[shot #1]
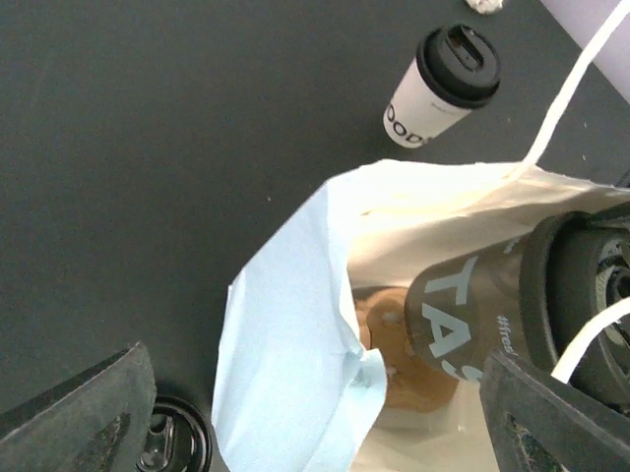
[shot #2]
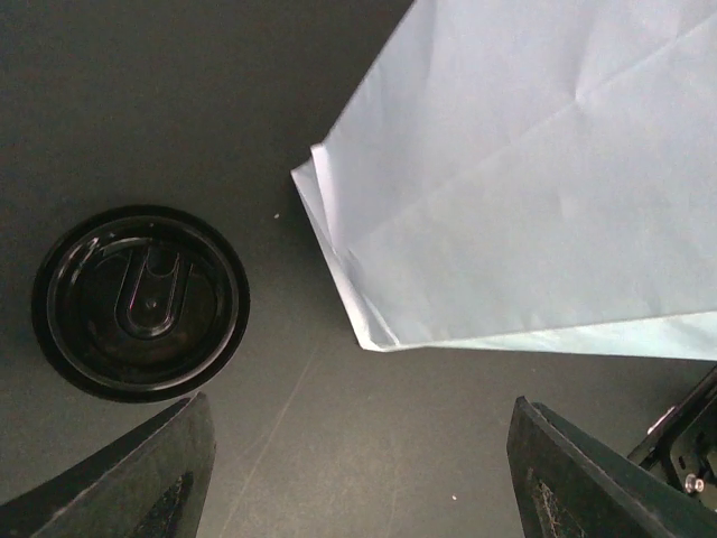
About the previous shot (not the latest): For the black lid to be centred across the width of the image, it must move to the left.
